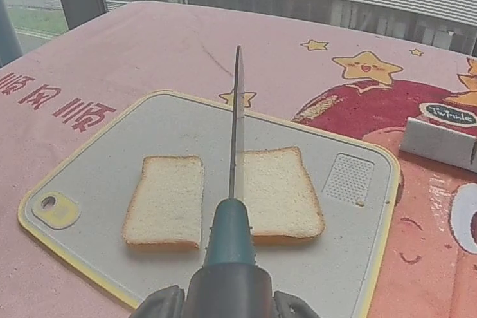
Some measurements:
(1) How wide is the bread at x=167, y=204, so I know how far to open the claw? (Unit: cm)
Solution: The bread at x=167, y=204: about 5.0 cm.
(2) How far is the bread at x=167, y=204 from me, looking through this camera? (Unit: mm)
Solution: The camera is 226 mm from the bread at x=167, y=204.
